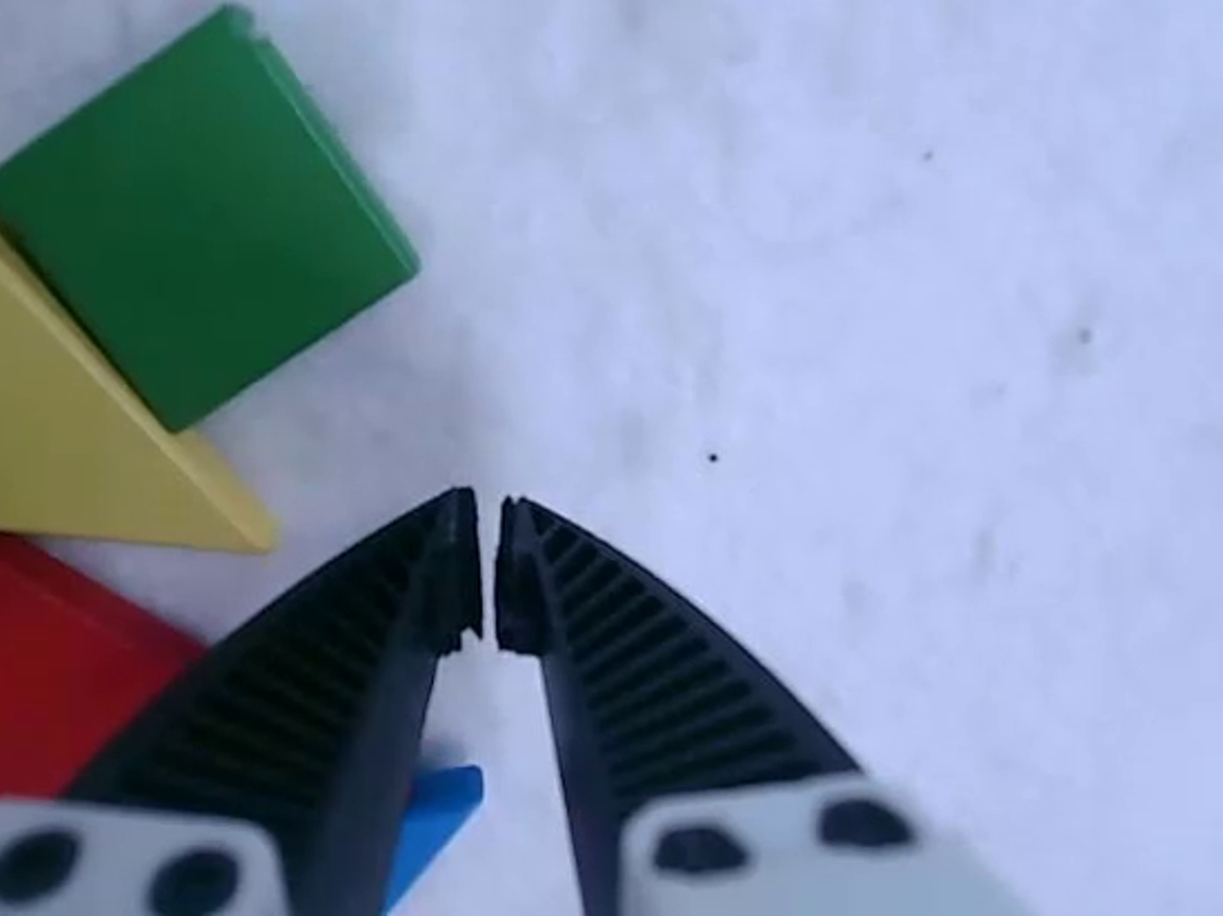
Do you know how wide the green square is? Tell me briefly.
About 1.4 inches, judging by the image.
depth from camera for the green square
Tell me briefly.
Approximately 4.4 inches.
